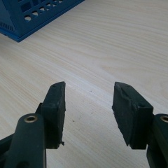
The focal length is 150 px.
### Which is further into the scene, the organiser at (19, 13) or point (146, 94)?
The organiser at (19, 13).

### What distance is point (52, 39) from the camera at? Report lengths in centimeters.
It's roughly 27.1 centimeters from the lens.

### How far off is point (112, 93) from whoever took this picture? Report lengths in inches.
Its depth is about 7.2 inches.

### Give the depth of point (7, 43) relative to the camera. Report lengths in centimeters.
27.7 centimeters from the camera.

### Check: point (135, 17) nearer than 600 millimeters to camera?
Yes.

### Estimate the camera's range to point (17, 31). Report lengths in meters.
Depth: 0.268 meters.

